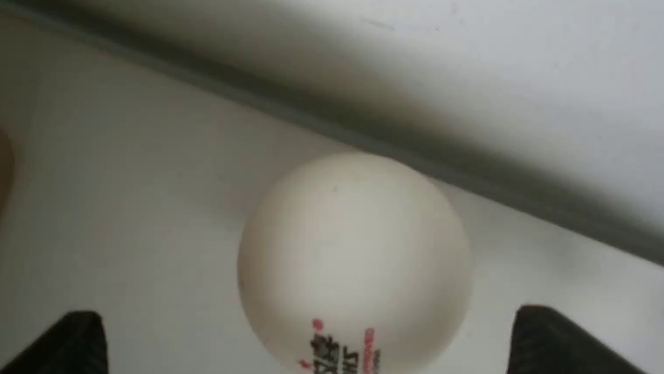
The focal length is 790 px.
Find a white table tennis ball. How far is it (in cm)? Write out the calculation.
Location: (353, 248)
Edges: (246, 315), (462, 225)
Apparent span = √((462 - 246)² + (315 - 225)²) = 234 px
True span ≈ 3.8 cm
Distance = focal length · true span / apparent span = 790 · 3.8 / 234 = 12.8 cm
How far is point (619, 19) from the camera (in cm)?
7.7
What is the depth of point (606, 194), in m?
0.14
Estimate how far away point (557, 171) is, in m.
0.14
